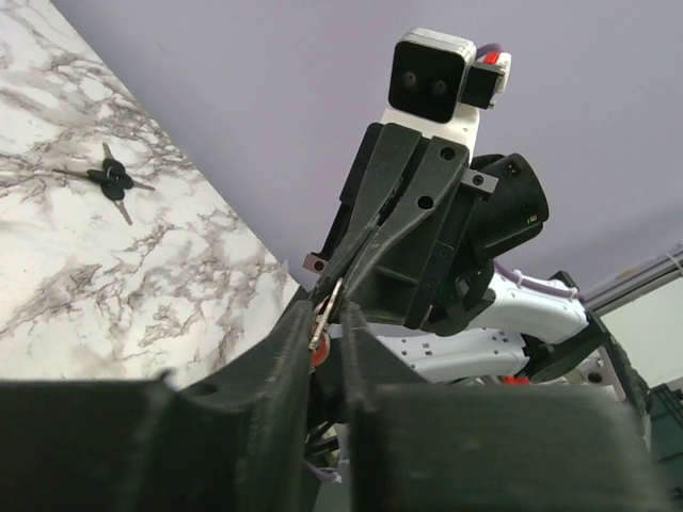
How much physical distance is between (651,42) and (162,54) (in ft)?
2.380

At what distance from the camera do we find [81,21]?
68.1 cm

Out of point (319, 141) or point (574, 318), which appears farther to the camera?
point (319, 141)

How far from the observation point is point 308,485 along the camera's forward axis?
505 mm

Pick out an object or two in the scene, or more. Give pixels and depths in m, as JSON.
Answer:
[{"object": "key", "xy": [321, 326], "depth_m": 0.152}]

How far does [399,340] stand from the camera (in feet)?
1.652

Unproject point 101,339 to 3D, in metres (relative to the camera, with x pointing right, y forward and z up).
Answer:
(-0.237, 0.405, -0.077)

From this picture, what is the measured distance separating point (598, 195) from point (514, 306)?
363 millimetres

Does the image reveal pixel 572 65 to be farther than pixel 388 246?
Yes

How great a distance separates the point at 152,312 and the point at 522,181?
1.319ft

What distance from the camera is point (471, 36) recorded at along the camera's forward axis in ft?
1.930

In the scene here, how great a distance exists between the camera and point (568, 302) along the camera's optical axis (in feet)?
1.538

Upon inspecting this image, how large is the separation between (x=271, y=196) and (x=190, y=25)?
299 millimetres

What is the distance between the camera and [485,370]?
505 millimetres

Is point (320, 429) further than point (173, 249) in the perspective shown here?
No

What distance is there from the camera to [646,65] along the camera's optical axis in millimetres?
567

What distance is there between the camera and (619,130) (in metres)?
0.606

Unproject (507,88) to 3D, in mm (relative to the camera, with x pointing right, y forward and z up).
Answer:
(240, 610, 255)
